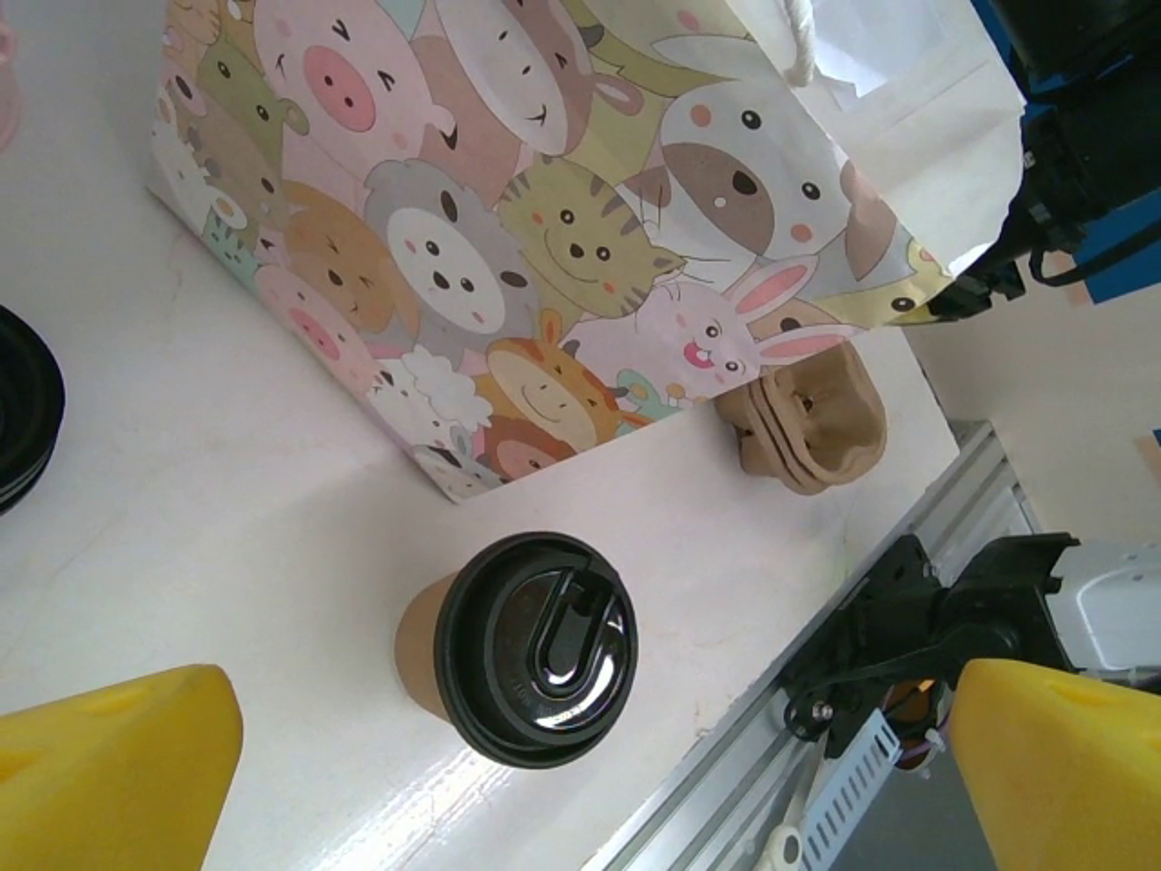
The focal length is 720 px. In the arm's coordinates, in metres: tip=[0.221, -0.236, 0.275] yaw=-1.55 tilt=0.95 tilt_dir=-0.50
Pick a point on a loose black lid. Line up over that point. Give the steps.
Loose black lid: pixel (19, 409)
Where the gripper would land: (244, 687)
Error right in the image ≈ -0.093 m
Error up in the image ≈ 0.095 m
Image right, in the arm's axes = (cos(yaw), sin(yaw)) = (cos(-1.55), sin(-1.55)) = (0.021, -1.000)
Image up, in the arm's axes = (-sin(yaw), cos(yaw)) = (1.000, 0.021)
Move = error right · image right + error up · image up = -0.093 · (0.021, -1.000) + 0.095 · (1.000, 0.021) = (0.093, 0.095) m
Target = tip + move = (0.221, -0.236) + (0.093, 0.095) = (0.314, -0.141) m
Length of the move = √(0.093² + 0.095²) = 0.133 m
Already lined up (within 0.02 m)? 0.133 ≥ 0.02, so no
